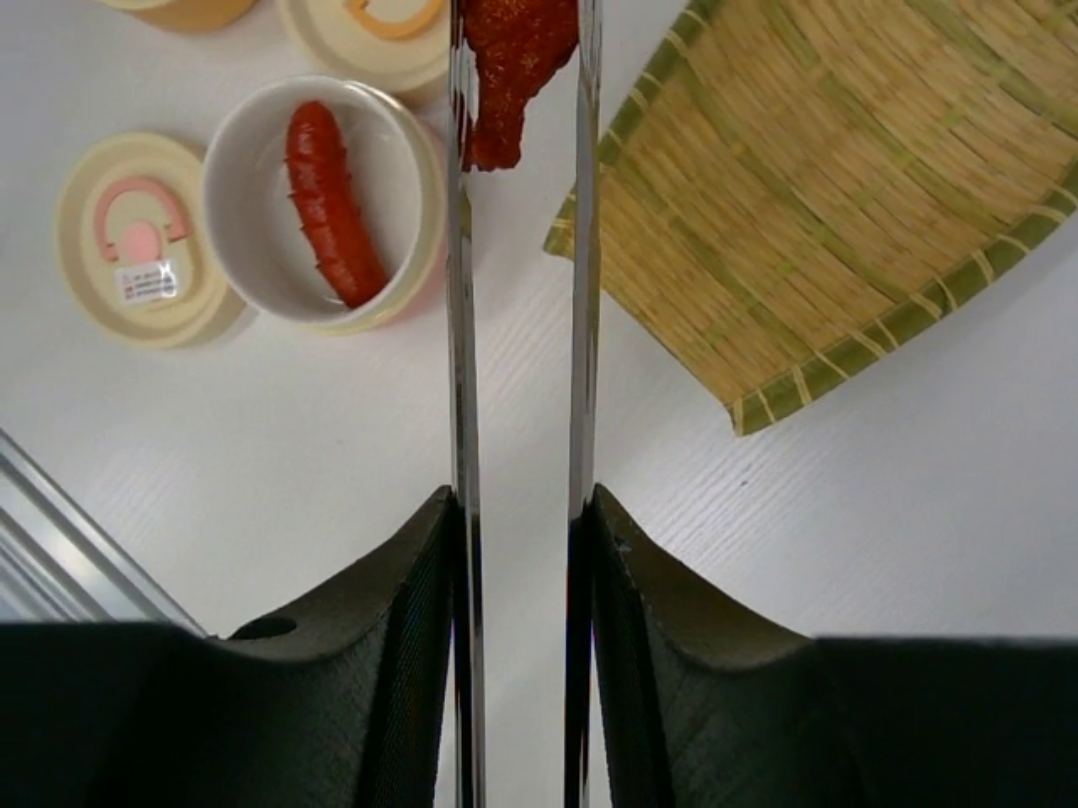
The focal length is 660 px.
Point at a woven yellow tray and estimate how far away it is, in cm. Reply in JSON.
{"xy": [829, 169], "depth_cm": 29.0}
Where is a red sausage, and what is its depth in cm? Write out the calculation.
Pixel: (315, 159)
Edges: (300, 215), (353, 198)
Size in pixels = sqrt((353 - 300)^2 + (215 - 198)^2) = 56 px
Real size: about 2.5 cm
Distance from the camera = focal length * real size / size in pixels = 660 * 2.5 / 56 = 29.5 cm
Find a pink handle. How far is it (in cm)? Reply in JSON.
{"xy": [177, 228], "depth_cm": 34.8}
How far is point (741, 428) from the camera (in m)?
0.29
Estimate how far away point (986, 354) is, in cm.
29.4
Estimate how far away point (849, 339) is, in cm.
27.9
